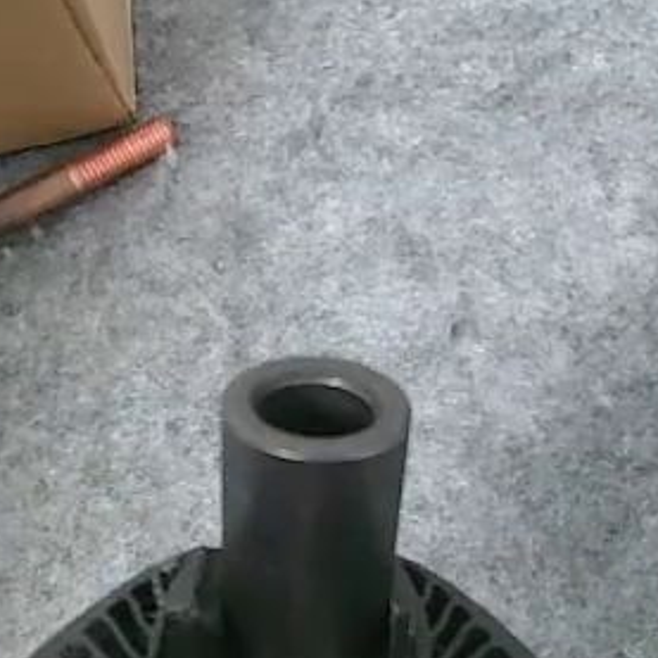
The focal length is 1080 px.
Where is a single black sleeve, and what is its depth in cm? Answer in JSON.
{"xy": [312, 516], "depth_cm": 10.9}
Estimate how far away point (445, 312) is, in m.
0.254
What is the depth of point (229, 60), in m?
0.298
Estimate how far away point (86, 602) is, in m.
0.240
